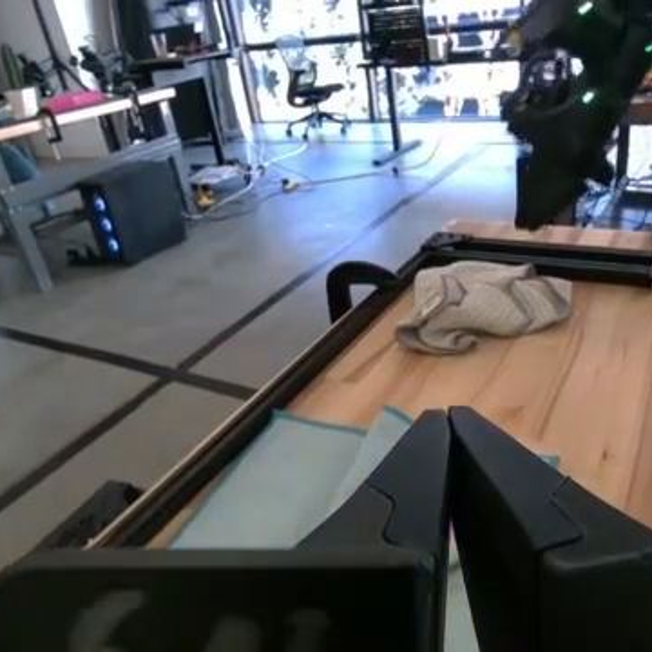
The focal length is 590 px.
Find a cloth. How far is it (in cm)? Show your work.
Location: (479, 297)
Opposite edges: (405, 319), (569, 284)
Span in pixels = √((569 − 405)² + (319 − 284)²) = 168 px
Physical span ≈ 20.7 cm
Distance = focal length × physical span ÷ span in pixels = 590 × 20.7 ÷ 168 = 72.7 cm
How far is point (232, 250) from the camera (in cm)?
333.1
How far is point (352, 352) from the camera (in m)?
0.667
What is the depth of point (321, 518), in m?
0.454
